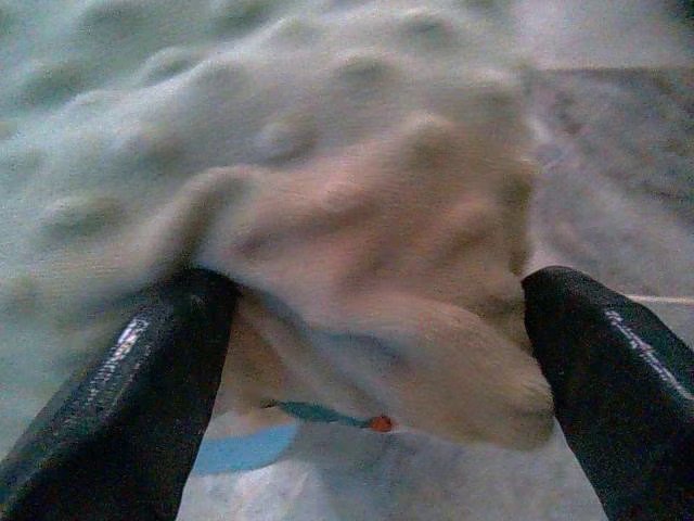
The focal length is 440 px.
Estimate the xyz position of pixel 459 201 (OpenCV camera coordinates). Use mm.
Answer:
(21, -10, 84)

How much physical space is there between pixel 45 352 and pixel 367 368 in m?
0.066

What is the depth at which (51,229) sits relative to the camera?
8.6 centimetres

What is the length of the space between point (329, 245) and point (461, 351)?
29 mm

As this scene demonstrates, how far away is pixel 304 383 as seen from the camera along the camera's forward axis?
3.76 inches

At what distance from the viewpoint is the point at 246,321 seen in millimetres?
95

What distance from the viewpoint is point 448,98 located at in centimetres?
8.5

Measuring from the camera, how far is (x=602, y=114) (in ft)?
1.781

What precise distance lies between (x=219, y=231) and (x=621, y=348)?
0.070 meters

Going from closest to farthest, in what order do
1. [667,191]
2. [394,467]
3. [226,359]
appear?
1. [226,359]
2. [394,467]
3. [667,191]

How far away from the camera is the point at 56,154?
90 mm

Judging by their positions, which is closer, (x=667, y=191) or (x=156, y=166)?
(x=156, y=166)

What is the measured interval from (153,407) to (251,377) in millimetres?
38

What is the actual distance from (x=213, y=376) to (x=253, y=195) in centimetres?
3.7

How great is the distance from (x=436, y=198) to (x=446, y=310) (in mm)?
22

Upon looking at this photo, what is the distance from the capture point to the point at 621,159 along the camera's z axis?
520 mm

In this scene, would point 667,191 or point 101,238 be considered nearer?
point 101,238

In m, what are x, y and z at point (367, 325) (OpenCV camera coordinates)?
(0.003, 0.012, 0.076)

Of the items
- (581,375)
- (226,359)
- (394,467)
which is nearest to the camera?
(581,375)

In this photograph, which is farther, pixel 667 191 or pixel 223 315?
pixel 667 191

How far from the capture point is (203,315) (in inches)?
3.17

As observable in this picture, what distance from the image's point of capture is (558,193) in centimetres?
51.5

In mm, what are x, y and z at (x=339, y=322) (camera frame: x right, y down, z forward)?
(-1, 12, 77)
